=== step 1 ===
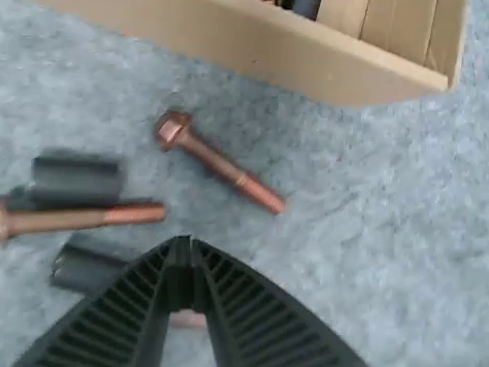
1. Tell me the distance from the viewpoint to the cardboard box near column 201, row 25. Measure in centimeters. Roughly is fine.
18 cm.
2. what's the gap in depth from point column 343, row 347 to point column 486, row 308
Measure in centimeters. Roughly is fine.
21 cm.
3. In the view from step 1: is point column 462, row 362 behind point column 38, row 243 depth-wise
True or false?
True.
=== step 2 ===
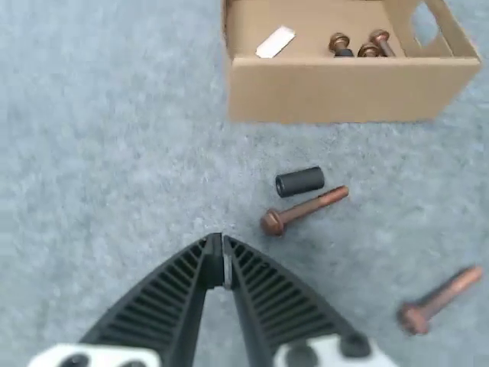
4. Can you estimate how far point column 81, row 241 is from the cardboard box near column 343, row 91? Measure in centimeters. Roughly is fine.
22 cm.
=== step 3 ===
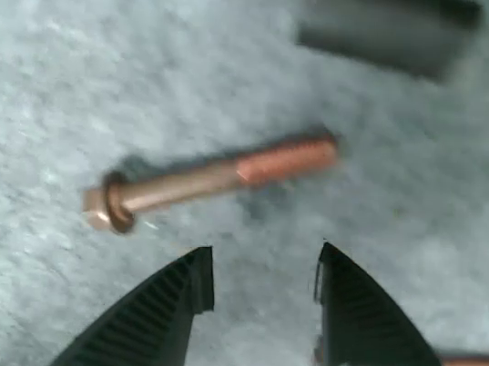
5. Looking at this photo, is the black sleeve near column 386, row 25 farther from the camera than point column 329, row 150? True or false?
False.
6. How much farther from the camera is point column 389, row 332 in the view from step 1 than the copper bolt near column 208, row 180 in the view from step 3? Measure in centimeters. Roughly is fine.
15 cm.
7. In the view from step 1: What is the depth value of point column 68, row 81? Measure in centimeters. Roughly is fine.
20 cm.
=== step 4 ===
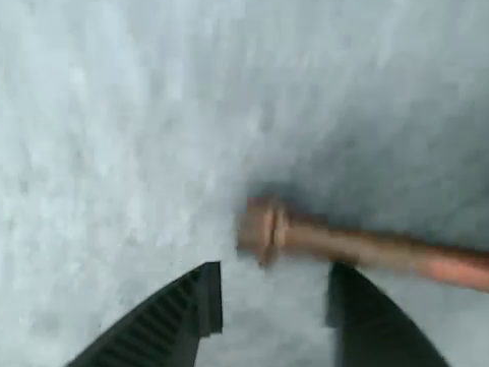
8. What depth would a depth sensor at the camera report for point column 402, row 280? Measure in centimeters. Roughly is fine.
13 cm.
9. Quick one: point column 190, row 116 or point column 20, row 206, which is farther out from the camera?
Point column 20, row 206.
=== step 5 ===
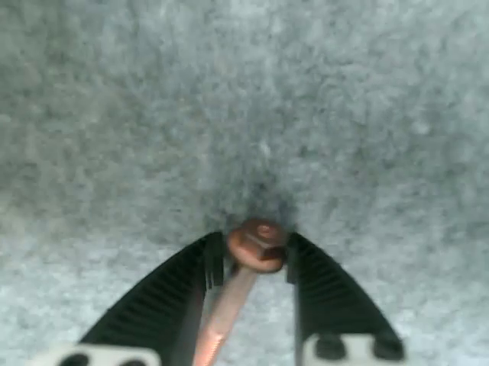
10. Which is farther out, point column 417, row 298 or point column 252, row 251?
Point column 417, row 298.
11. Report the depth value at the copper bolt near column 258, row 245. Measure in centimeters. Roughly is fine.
11 cm.
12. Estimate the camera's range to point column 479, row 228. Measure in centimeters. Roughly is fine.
12 cm.
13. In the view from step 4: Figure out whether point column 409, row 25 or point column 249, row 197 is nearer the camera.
Point column 409, row 25.
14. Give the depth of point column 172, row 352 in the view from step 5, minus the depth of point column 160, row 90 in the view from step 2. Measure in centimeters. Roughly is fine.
-24 cm.
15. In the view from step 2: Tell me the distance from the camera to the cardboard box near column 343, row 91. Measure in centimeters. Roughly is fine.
27 cm.
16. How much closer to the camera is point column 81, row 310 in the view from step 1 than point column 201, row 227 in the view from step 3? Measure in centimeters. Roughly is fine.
4 cm.
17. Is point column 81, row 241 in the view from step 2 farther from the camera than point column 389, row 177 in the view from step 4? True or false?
True.
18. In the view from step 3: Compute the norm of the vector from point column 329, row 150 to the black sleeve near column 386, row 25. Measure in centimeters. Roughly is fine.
3 cm.
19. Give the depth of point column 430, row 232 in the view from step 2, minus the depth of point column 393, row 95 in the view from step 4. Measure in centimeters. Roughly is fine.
16 cm.
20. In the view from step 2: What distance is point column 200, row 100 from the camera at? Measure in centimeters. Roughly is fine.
31 cm.
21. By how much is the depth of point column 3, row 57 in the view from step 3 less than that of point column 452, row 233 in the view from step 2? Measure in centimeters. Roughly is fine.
15 cm.
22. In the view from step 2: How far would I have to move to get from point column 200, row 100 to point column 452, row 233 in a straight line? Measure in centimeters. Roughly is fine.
23 cm.
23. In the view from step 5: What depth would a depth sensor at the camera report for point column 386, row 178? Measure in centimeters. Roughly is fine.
12 cm.
